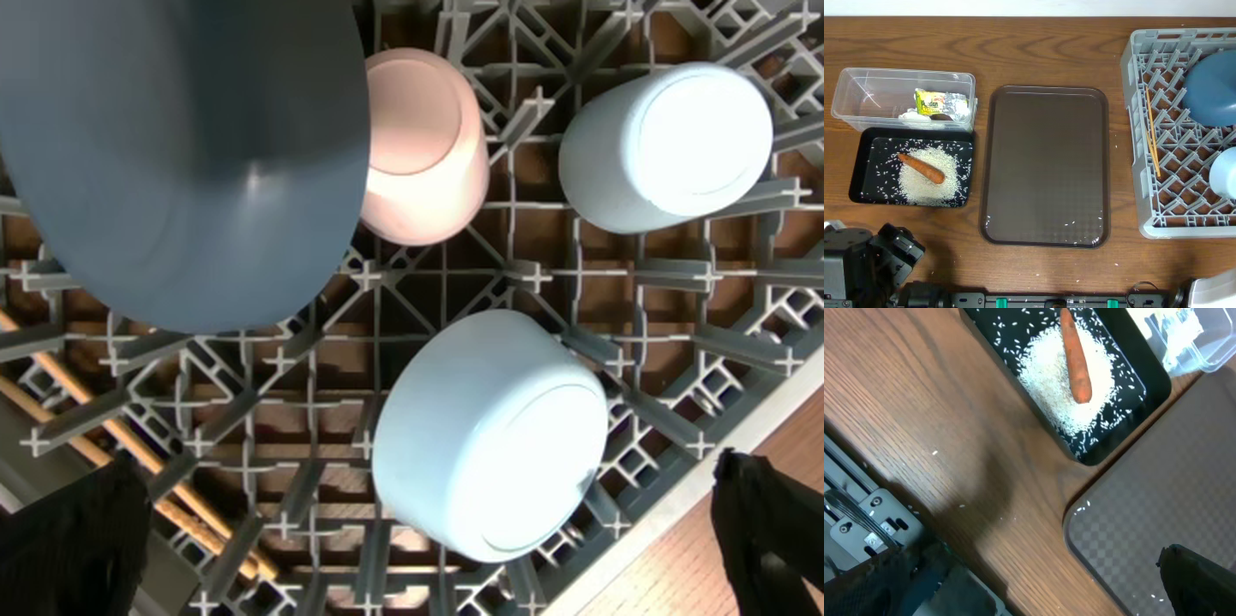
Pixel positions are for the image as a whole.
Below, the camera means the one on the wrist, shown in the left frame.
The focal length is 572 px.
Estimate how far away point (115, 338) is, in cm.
31.9
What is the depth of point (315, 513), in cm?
35.2
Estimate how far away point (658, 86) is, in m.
0.213
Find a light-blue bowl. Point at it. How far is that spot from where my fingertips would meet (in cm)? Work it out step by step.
Where the fingertips would meet: pixel (416, 507), depth ~ 9.5 cm
Light-blue bowl: pixel (489, 436), depth ~ 22.6 cm
Ahead = object depth - fingertip depth = 22.6 - 9.5 = 13.1 cm
Right of the fingertips ~ 2.8 cm
Down from the fingertips ~ 2.0 cm
Distance = sqrt(ahead**2 + right**2 + down**2) = sqrt(13.1**2 + 2.8**2 + 2.0**2) = 13.5 cm
